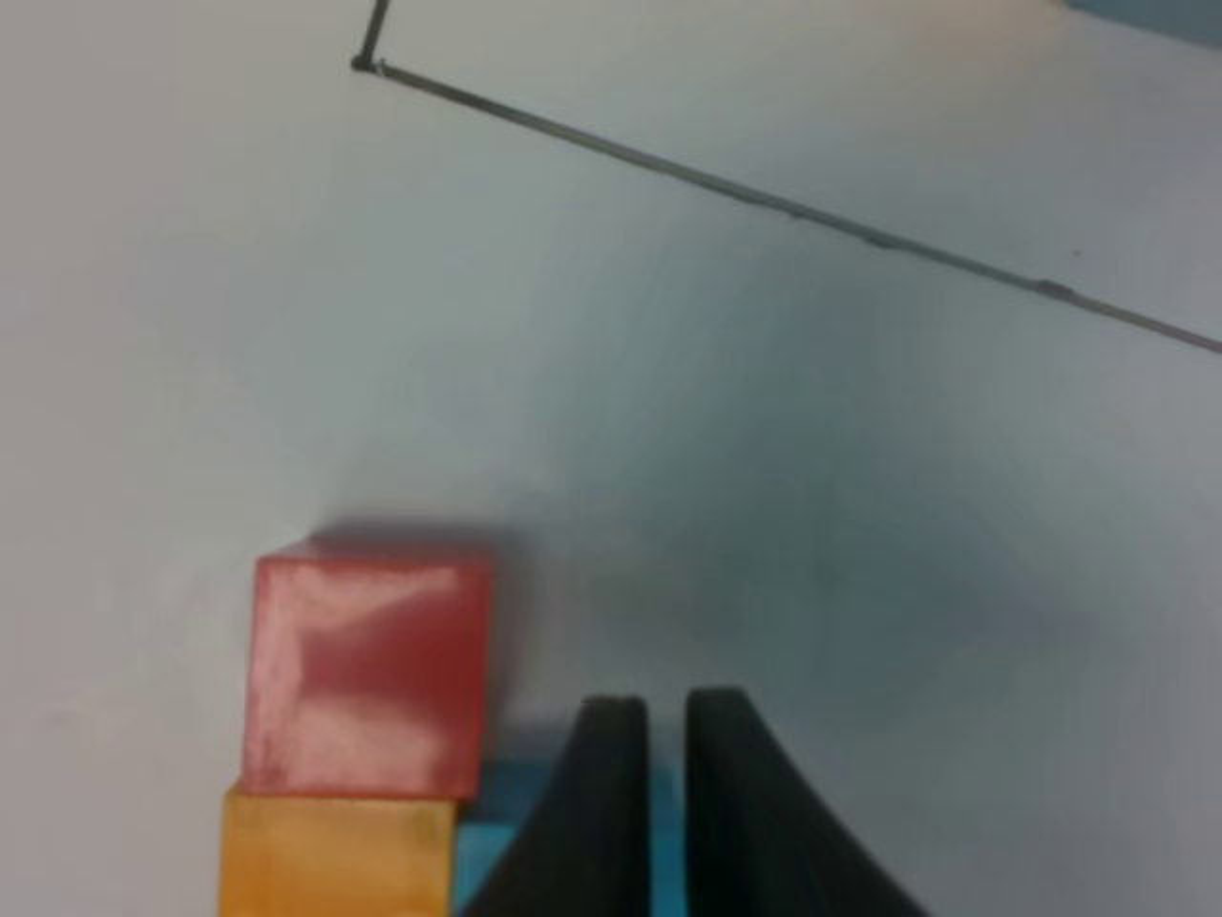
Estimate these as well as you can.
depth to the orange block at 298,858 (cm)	19.7
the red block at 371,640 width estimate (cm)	3.9
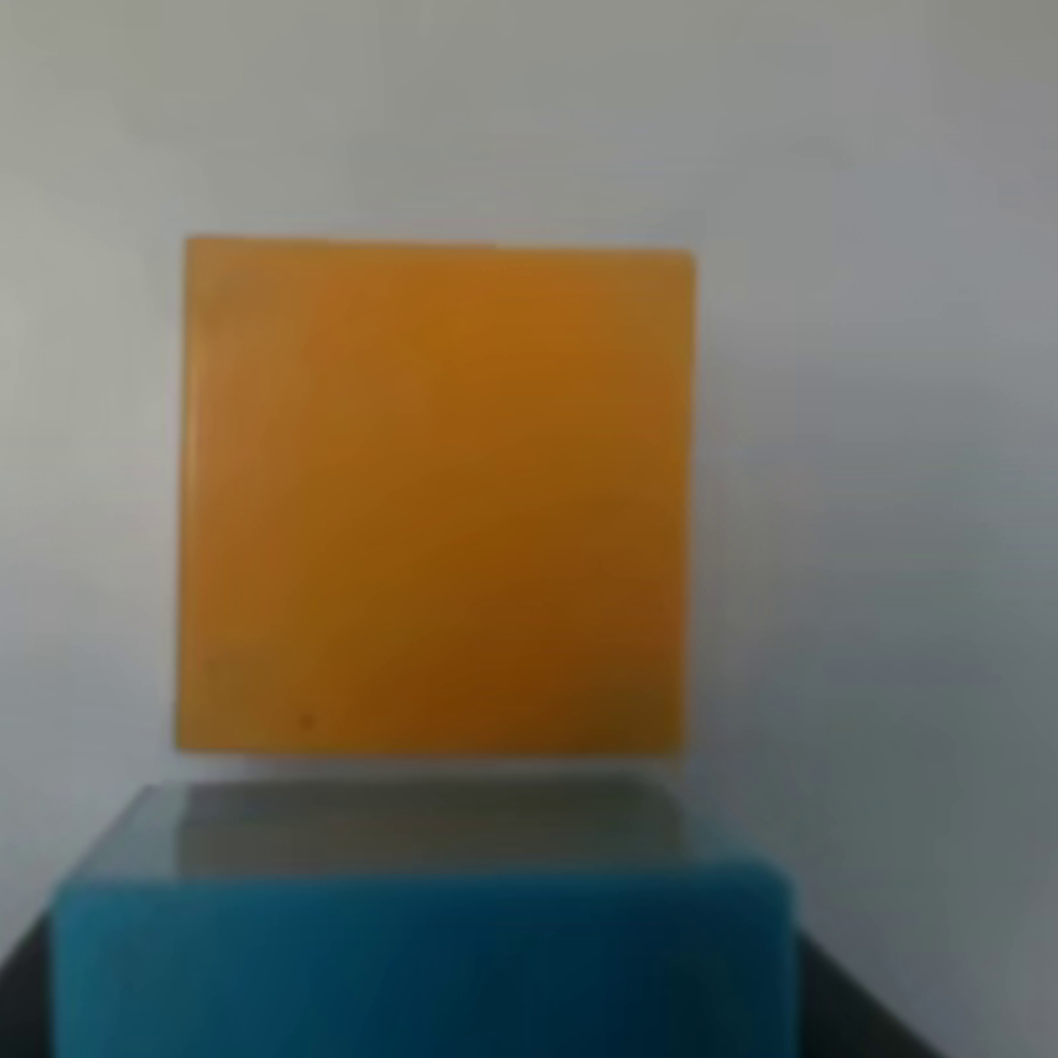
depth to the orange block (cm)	12.7
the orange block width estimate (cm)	4.0
